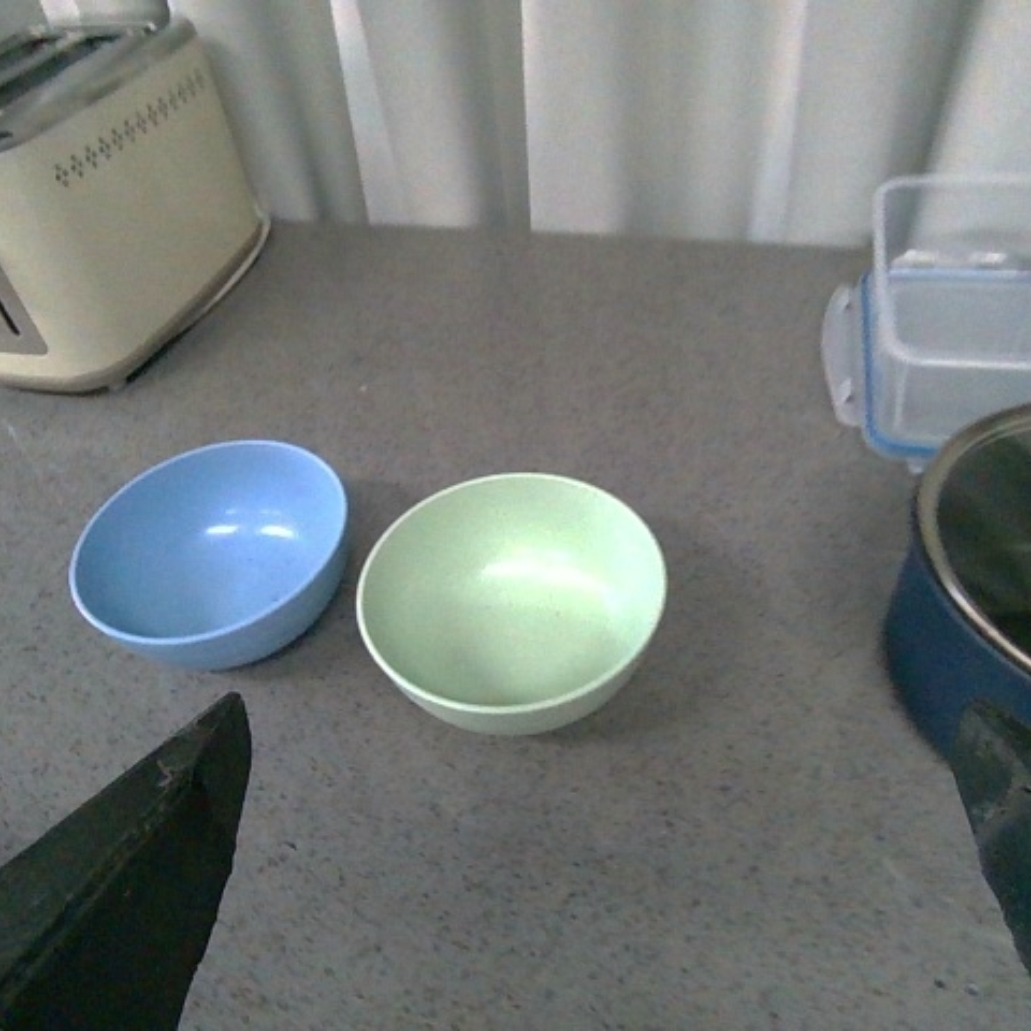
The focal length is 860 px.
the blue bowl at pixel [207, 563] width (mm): 129
